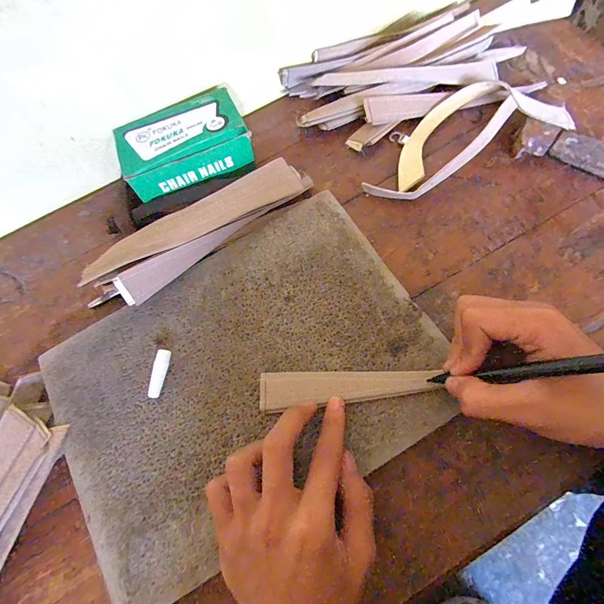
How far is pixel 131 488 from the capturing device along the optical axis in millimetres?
246

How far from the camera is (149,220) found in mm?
321

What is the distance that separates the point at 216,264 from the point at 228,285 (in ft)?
0.077

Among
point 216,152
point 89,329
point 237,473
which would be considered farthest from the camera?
point 216,152

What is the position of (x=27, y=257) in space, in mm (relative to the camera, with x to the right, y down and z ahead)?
(-277, -45, 345)

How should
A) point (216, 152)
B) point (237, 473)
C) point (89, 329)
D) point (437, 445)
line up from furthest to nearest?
point (216, 152) > point (89, 329) > point (437, 445) > point (237, 473)

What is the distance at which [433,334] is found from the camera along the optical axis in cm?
26.8

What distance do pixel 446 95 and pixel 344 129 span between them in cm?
10.7

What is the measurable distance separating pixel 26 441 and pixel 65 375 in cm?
5.1

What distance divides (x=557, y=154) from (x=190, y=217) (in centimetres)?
34.8

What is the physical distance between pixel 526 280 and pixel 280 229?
218 millimetres

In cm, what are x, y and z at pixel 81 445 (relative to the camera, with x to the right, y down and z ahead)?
(-16.6, 10.8, 25.8)

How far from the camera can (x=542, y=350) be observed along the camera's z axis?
194 millimetres

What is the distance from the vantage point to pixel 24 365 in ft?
0.976

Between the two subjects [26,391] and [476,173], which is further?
[476,173]

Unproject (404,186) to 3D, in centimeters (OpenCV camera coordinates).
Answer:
(9.9, -11.1, 32.7)

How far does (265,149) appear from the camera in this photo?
36.4 centimetres

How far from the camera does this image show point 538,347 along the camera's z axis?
7.66 inches

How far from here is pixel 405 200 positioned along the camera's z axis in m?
0.330

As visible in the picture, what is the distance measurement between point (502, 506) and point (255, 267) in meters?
0.262

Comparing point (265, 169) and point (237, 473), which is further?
point (265, 169)

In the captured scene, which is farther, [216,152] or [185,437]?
[216,152]

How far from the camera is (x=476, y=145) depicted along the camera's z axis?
312mm
